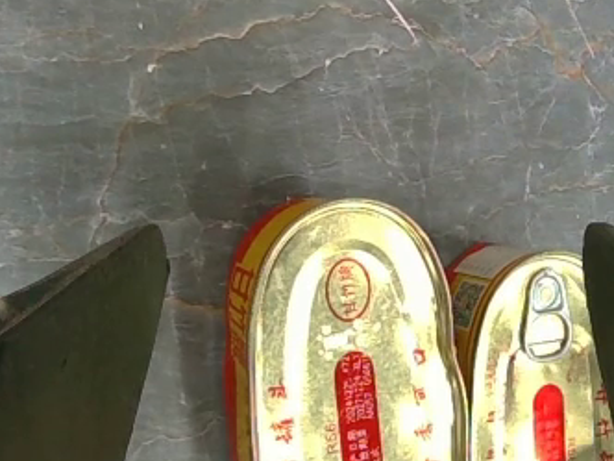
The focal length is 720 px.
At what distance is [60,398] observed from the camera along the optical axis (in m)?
0.110

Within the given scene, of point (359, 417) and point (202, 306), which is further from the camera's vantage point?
point (202, 306)

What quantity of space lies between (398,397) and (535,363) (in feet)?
0.176

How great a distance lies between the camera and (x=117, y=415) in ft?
0.433

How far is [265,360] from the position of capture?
220 mm

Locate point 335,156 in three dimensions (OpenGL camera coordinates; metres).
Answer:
(0.011, 0.027, -0.266)

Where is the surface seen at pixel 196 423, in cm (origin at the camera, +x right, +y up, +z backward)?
(-3.6, -6.4, -25.5)

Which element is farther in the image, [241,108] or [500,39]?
[500,39]

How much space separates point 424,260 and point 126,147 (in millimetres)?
104

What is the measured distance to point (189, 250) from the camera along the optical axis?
25.1 centimetres

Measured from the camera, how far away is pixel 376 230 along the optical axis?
0.225 meters

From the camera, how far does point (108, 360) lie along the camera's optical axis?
0.414 feet

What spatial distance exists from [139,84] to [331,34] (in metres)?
0.072

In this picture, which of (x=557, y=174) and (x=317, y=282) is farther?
(x=557, y=174)

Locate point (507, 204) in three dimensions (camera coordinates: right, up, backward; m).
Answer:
(0.083, 0.011, -0.292)

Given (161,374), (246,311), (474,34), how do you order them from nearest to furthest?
(246,311) → (161,374) → (474,34)

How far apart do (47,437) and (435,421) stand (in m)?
0.158

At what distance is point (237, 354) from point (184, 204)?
0.175 feet

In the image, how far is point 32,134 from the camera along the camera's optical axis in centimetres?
23.2

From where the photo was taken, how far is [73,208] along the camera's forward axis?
0.238 m

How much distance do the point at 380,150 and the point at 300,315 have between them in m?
0.080

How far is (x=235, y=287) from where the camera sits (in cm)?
23.5

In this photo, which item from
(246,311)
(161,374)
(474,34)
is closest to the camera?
(246,311)
